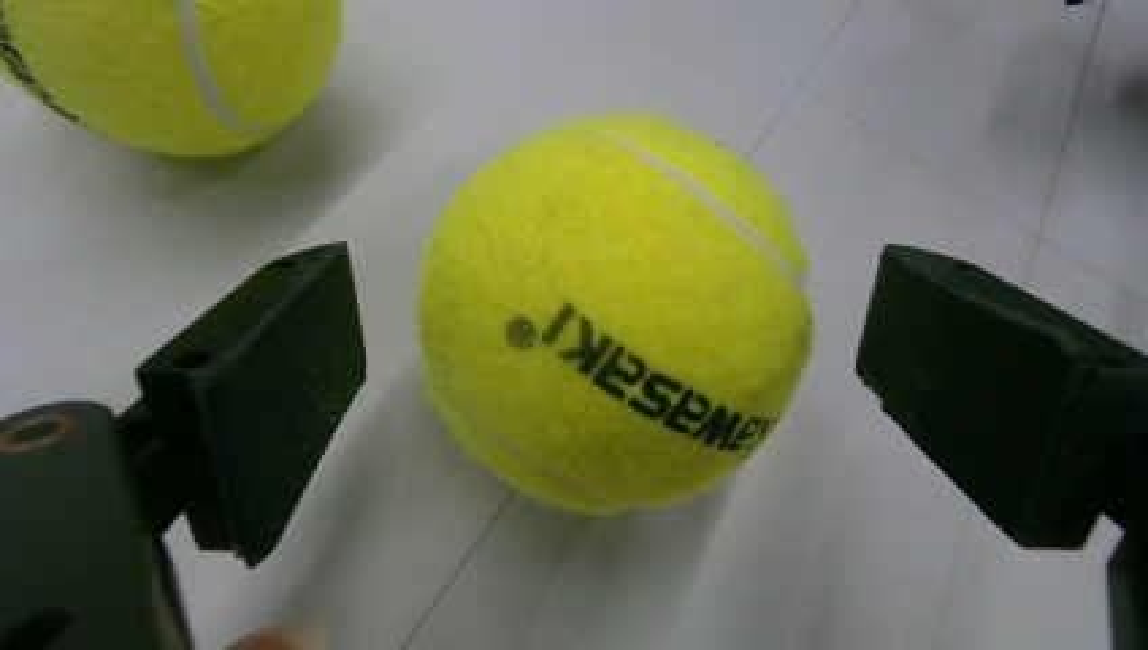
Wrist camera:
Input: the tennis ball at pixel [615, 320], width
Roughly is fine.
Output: ~5 centimetres
